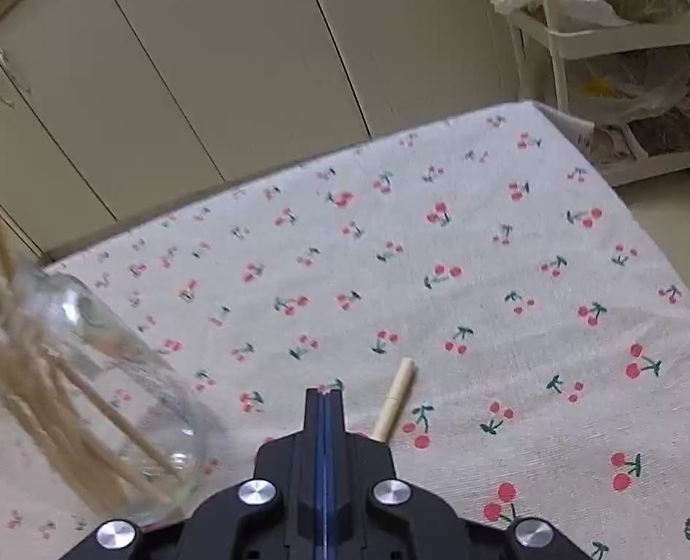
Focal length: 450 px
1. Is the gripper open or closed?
It is closed.
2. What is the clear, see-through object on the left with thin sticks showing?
A glass jar
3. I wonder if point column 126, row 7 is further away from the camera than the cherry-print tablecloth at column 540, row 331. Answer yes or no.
Yes
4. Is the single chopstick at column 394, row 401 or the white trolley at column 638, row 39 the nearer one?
The single chopstick
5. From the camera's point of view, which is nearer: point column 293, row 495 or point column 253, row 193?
Point column 293, row 495
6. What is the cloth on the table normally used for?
It is used to cover and protect a table.
